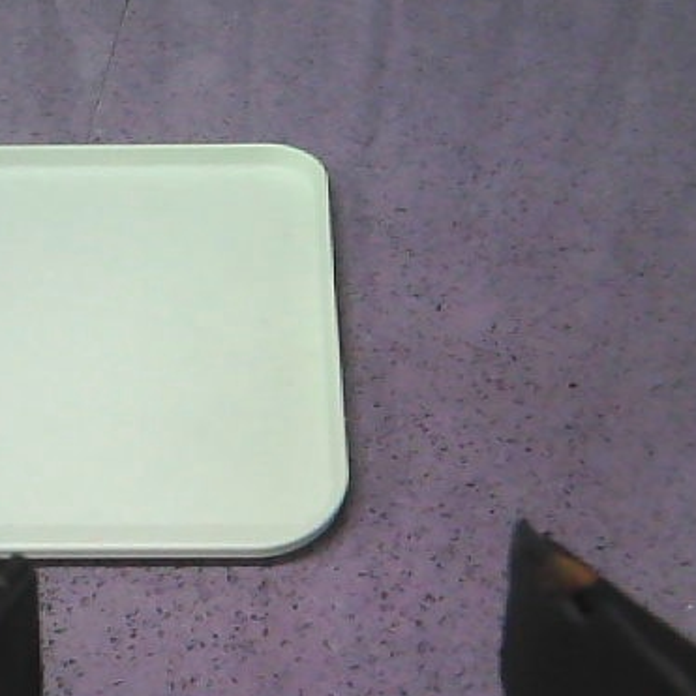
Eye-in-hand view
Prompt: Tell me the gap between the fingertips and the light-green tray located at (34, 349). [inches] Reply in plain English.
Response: Close to 11.9 inches.

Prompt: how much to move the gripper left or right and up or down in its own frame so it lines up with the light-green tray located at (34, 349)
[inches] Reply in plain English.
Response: Move 3.8 inches left and 2.5 inches down.

